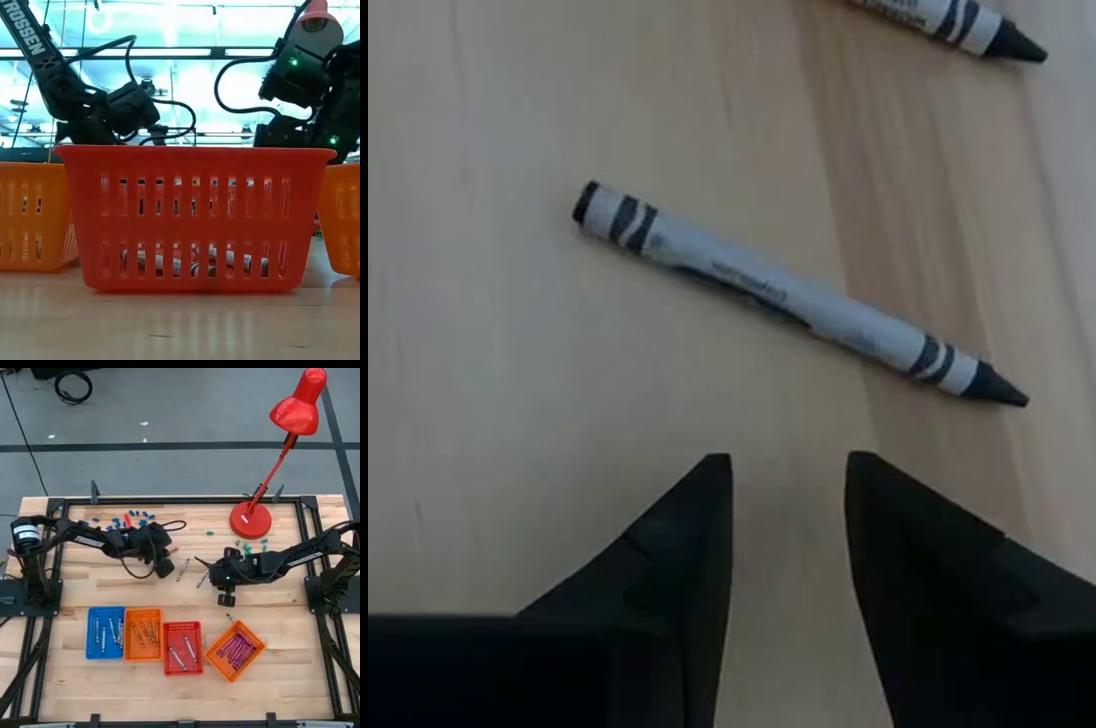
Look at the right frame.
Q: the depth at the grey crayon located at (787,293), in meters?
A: 0.119 m.
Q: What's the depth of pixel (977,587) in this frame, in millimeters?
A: Roughly 63 mm from the viewpoint.
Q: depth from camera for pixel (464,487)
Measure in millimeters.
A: The camera is 105 mm from pixel (464,487).
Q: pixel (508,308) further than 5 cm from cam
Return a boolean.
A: true
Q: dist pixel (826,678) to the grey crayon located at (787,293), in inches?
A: Close to 2.6 in.
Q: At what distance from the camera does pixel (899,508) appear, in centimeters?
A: Somewhere near 8.2 cm.
